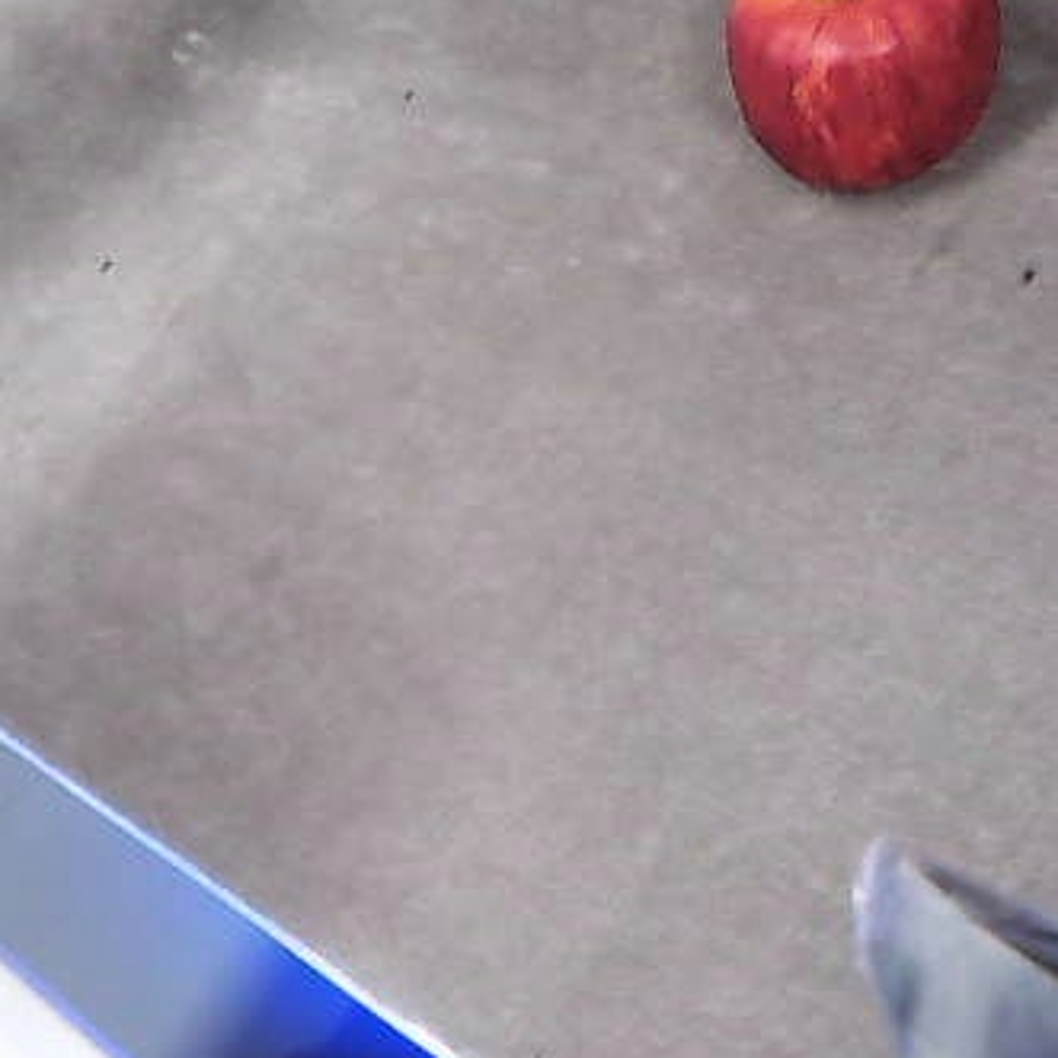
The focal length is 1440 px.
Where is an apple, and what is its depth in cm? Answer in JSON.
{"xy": [861, 33], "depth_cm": 36.4}
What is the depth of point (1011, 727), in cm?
33.9
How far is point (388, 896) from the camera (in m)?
0.374
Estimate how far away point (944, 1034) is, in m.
0.118
